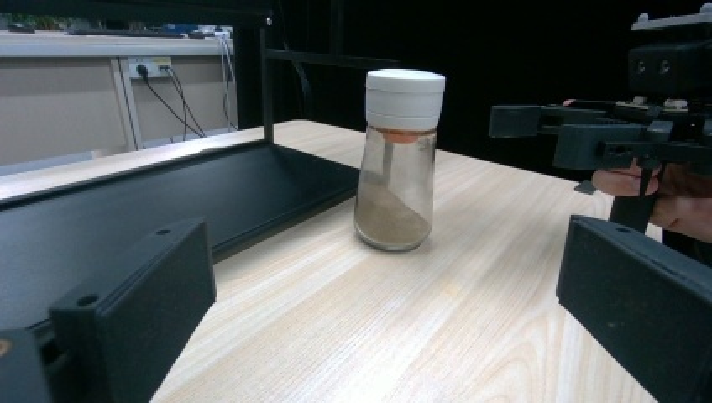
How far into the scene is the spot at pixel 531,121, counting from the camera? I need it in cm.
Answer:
28.7 cm
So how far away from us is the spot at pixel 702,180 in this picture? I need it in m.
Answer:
0.248 m
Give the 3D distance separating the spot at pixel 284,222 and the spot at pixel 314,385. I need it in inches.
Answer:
6.2 in
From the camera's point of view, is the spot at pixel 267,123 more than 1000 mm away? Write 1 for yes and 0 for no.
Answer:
0
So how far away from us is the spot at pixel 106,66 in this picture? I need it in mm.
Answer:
1373 mm
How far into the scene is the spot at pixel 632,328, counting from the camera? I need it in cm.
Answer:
7.4 cm
